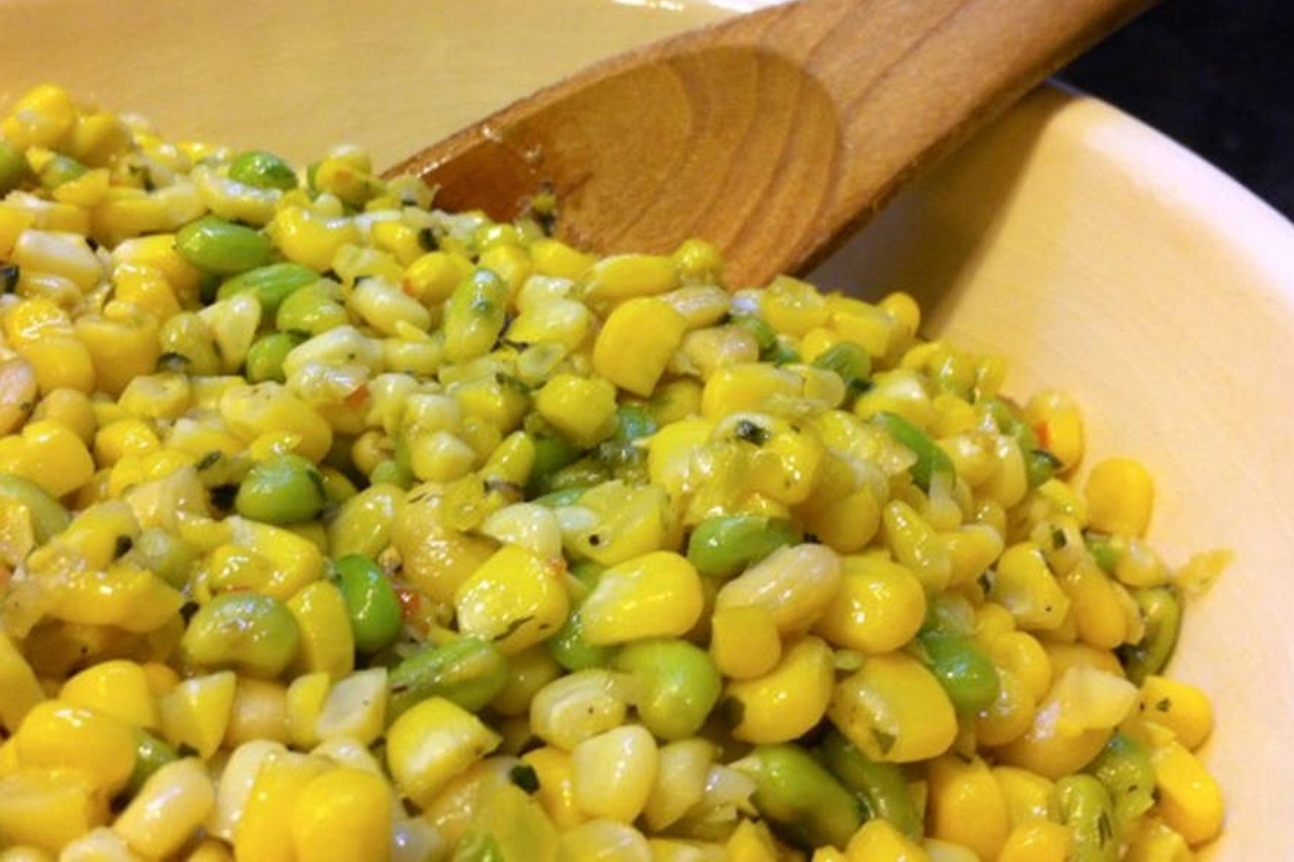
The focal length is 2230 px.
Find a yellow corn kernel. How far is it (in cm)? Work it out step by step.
Position in the image: (1070, 722)
Opposite edges: (1011, 765), (1123, 680)
Apparent size = √((1123 - 1011)² + (765 - 680)²) = 141 px
Real size ≈ 1.2 cm
Distance from the camera = focal length · real size / apparent size = 2230 · 1.2 / 141 = 19.0 cm
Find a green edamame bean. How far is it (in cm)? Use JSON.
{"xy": [448, 675], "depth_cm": 17.3}
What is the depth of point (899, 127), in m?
0.226
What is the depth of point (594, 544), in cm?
18.3
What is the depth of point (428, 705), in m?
0.171
